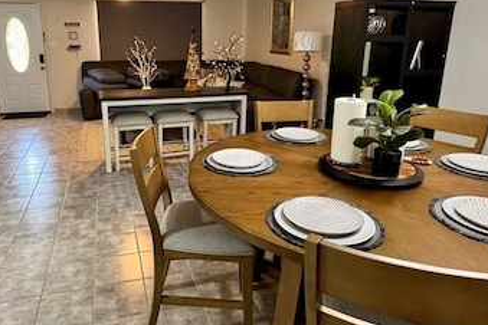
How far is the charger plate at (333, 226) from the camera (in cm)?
110.1
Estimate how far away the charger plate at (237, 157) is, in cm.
168.8
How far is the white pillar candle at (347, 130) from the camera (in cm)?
156.7
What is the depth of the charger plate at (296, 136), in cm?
206.4
